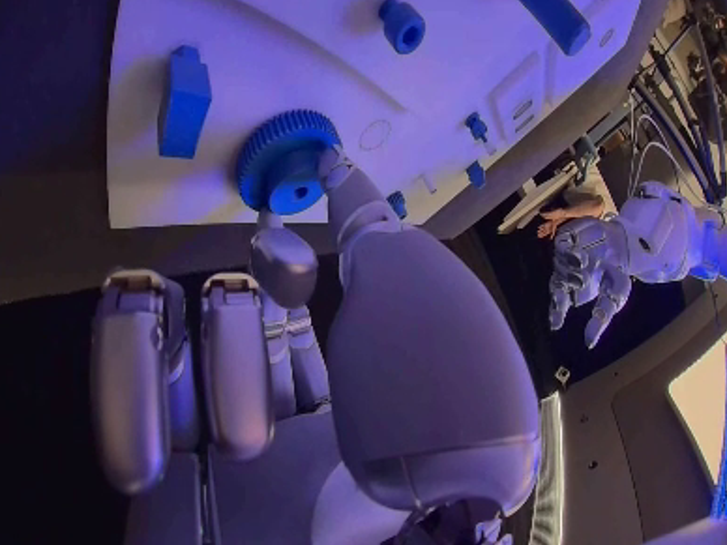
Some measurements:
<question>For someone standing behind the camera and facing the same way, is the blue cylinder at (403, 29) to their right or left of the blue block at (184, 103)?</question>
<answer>right</answer>
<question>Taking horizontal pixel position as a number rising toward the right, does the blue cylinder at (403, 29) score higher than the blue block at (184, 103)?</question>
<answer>yes</answer>
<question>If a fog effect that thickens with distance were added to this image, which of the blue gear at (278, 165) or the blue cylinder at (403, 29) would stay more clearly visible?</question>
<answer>the blue cylinder</answer>
